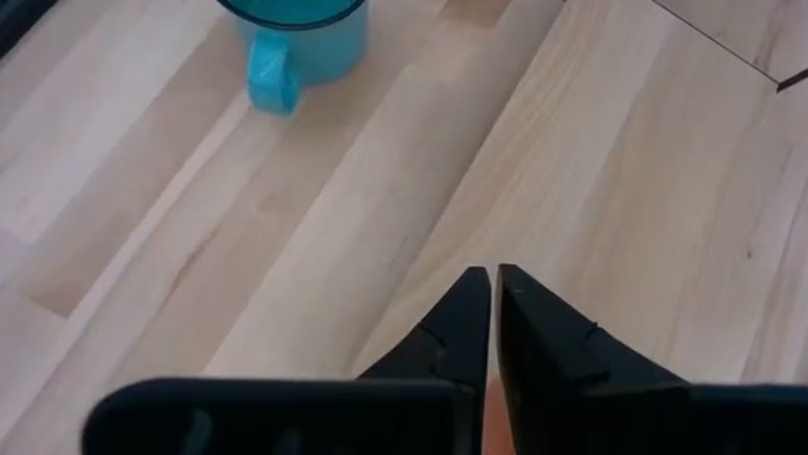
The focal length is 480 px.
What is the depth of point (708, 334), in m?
0.405
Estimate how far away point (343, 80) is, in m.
0.388
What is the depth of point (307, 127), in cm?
37.5
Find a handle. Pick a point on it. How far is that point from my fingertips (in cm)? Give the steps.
Where the fingertips would meet: at (493, 291), depth ~ 11.0 cm
Handle: at (272, 79), depth ~ 30.5 cm
Forward = object depth - fingertip depth = 30.5 - 11.0 = 19.5 cm
Right of the fingertips ~ -12.3 cm
Down from the fingertips ~ -10.1 cm
Straight-line distance = sqrt(forward**2 + right**2 + down**2) = sqrt(19.5**2 + (-12.3)**2 + (-10.1)**2) = 25.2 cm
